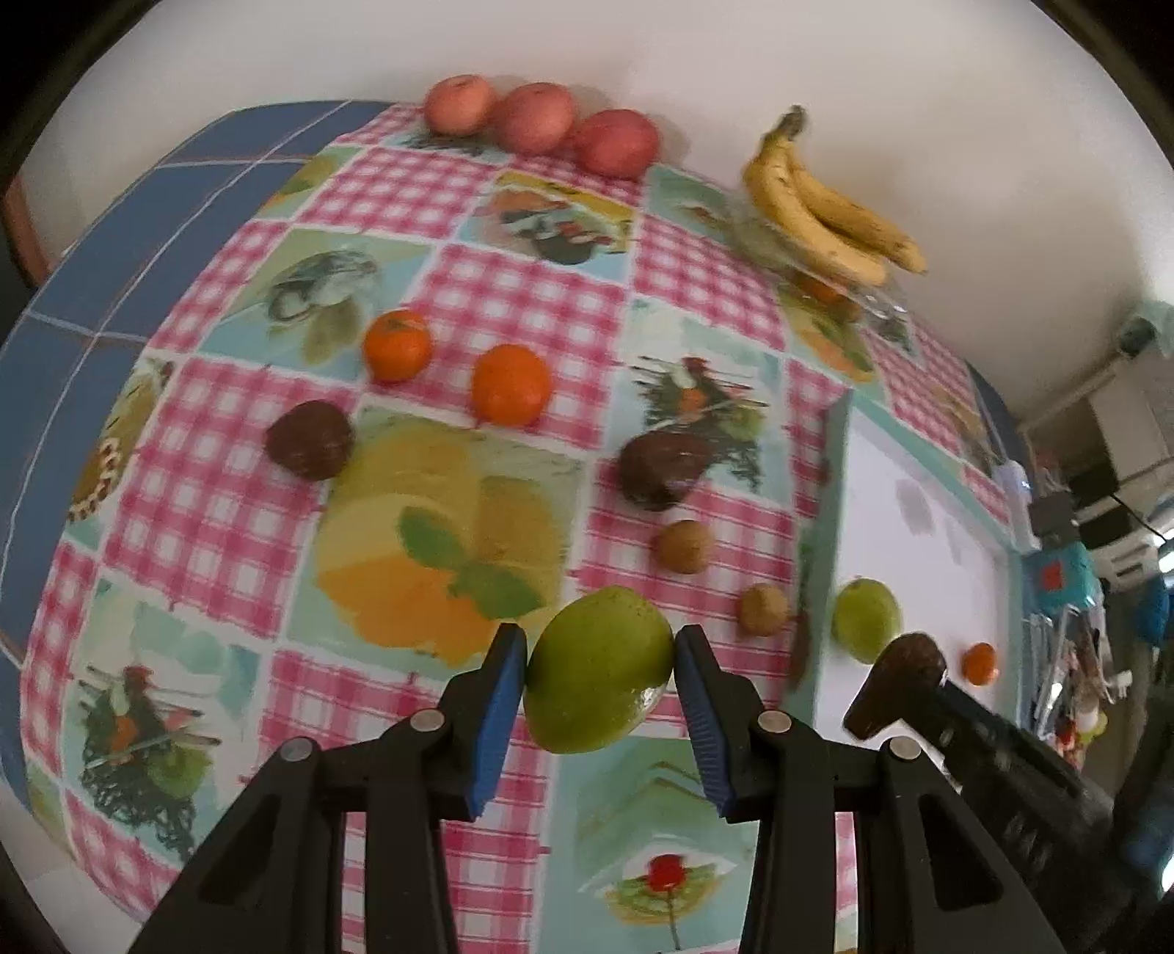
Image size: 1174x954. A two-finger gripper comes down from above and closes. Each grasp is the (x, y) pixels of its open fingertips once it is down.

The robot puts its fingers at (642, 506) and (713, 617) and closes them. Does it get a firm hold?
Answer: No

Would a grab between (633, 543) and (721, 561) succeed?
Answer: Yes

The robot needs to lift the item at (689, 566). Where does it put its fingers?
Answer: [[649, 582], [705, 520]]

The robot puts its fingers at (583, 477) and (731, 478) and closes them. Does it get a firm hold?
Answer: Yes

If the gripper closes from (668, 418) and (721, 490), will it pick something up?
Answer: No

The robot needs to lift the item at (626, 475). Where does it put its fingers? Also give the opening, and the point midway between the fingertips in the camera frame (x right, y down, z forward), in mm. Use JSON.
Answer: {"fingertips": [[588, 448], [716, 497]], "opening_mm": 71, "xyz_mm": [30, -21, 218]}

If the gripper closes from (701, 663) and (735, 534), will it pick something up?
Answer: No

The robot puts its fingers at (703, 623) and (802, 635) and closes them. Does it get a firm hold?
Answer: No

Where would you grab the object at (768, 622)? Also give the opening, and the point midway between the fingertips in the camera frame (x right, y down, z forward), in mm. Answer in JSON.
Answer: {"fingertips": [[745, 646], [765, 579]], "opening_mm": 38, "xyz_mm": [81, 48, 213]}

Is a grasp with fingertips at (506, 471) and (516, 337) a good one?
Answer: Yes

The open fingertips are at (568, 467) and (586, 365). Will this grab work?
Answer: No

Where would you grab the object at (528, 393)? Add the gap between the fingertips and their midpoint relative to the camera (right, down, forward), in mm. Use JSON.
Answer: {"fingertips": [[448, 384], [568, 411]], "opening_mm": 60, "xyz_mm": [-41, -57, 207]}

